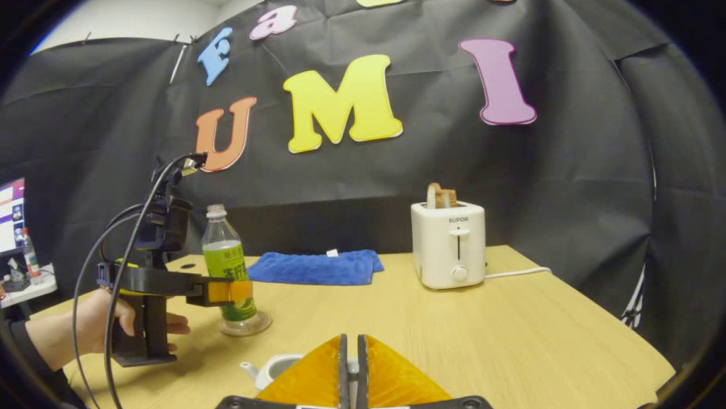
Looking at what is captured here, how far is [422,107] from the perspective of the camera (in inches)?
24.84

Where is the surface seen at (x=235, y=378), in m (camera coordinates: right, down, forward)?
(-0.141, 0.214, 0.193)

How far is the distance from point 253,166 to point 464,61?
0.749 meters

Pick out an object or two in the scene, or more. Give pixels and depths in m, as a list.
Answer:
- teapot [269, 368]: 0.152 m

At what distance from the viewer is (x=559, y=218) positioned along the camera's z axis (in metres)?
0.535

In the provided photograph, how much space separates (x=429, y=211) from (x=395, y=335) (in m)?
0.250

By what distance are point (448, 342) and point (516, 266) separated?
12.86 inches

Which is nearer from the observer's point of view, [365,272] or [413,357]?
[413,357]

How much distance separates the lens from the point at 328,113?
28.42 inches

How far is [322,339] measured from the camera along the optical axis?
0.959 ft

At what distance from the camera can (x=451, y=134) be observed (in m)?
0.608

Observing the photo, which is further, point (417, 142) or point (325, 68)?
point (325, 68)

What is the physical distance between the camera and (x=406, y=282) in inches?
19.20

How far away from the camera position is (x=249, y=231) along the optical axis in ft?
2.613

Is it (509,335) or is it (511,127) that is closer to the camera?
(509,335)

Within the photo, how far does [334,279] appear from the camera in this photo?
0.519 meters

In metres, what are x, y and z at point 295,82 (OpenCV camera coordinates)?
(-0.220, -0.473, 0.756)

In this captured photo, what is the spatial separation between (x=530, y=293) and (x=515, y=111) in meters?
0.484
